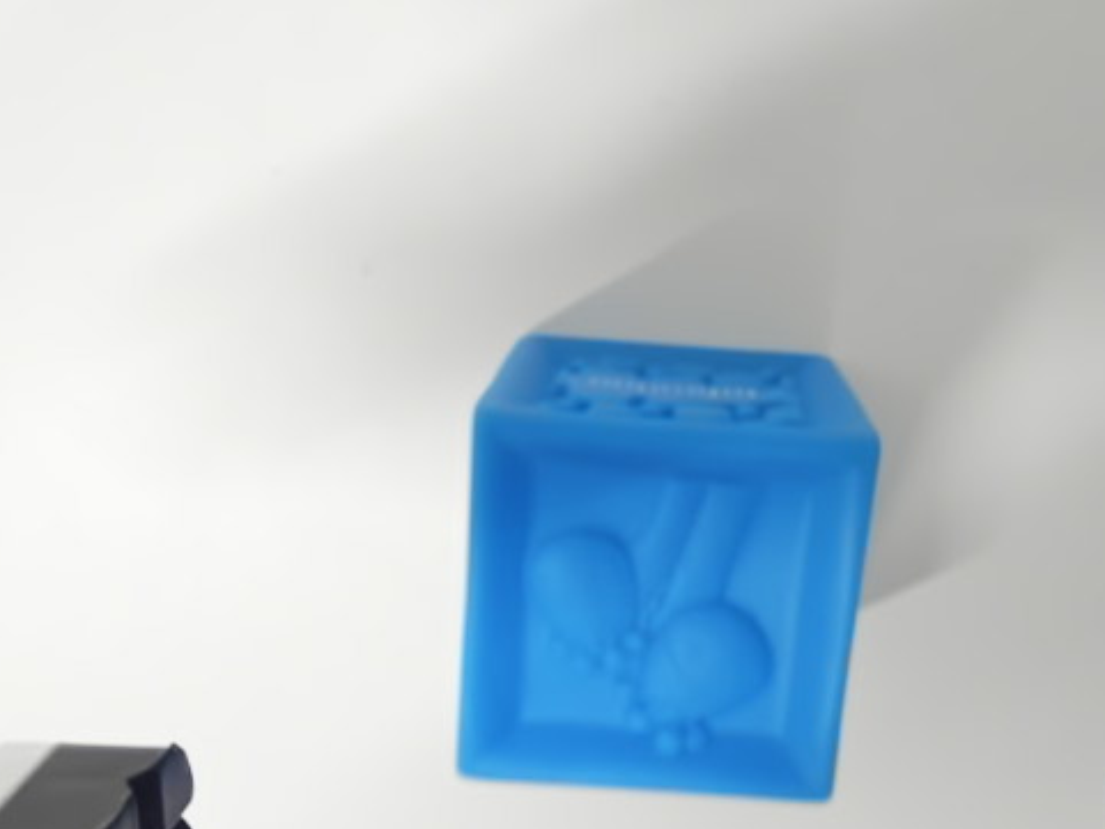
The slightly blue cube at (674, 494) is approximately 0.052 metres in width.
